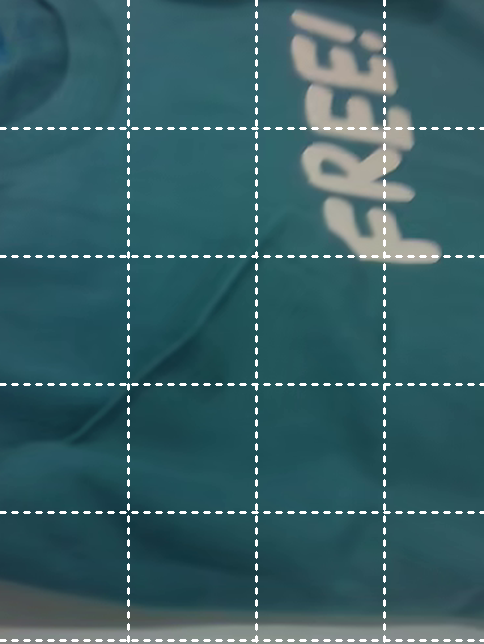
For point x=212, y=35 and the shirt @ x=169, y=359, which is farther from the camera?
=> point x=212, y=35
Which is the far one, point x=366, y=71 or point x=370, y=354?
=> point x=366, y=71
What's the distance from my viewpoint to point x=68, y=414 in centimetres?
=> 24.6
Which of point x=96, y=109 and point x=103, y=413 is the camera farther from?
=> point x=96, y=109
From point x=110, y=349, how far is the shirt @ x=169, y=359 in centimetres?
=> 2.0
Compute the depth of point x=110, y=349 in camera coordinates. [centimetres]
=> 26.6
